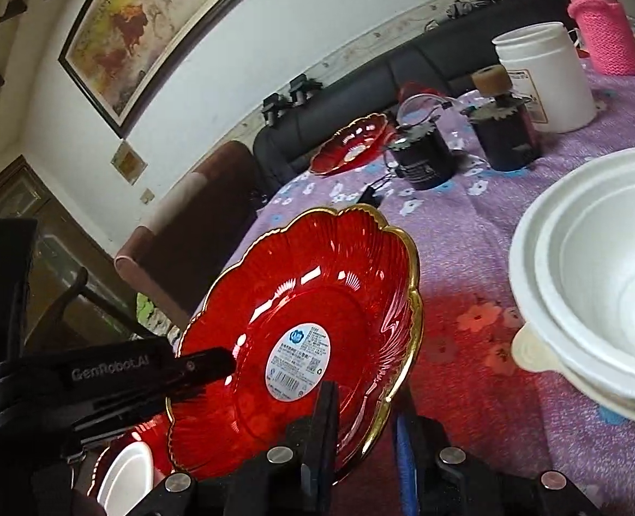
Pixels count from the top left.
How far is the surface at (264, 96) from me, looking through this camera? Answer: 66.3 inches.
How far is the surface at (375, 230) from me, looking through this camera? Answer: 6.2 inches.
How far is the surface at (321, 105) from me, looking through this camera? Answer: 55.9 inches.
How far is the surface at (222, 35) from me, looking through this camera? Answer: 58.3 inches.
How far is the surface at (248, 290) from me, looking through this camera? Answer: 8.4 inches.
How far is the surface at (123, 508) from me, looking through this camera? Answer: 8.7 inches.
